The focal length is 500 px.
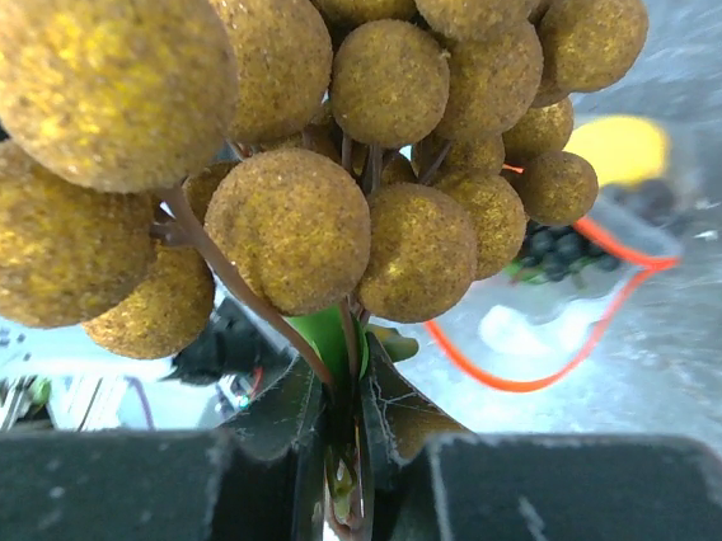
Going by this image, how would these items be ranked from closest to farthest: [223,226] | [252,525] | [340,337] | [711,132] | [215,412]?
[252,525] < [223,226] < [340,337] < [711,132] < [215,412]

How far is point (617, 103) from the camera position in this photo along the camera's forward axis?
43.7 cm

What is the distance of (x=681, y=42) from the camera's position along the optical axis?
412 mm

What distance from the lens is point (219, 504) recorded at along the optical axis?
0.102 feet

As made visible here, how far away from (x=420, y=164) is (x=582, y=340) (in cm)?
35.5

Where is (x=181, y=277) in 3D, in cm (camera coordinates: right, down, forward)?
(-3.1, 0.1, 8.5)

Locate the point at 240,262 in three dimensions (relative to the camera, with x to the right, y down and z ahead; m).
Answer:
(-0.019, -0.001, 0.079)

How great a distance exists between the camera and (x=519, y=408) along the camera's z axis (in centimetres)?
45.3

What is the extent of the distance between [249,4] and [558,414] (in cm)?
43.4

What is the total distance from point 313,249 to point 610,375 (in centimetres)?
40.5

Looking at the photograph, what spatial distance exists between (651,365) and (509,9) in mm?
390

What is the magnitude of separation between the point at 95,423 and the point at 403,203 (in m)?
1.084

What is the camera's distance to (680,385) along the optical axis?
0.379m

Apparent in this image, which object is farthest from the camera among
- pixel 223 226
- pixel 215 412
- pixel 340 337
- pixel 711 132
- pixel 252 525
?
pixel 215 412

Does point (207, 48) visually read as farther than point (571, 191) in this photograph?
No

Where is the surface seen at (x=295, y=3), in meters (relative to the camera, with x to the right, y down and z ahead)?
(-0.011, -0.044, 0.083)

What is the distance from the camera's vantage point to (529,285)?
0.461 metres

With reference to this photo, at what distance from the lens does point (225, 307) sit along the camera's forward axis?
0.722 metres

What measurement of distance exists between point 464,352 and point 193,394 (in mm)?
476

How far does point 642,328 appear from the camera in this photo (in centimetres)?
40.1

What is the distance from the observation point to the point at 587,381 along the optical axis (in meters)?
0.421

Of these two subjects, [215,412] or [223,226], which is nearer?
[223,226]

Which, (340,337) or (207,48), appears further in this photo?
(340,337)
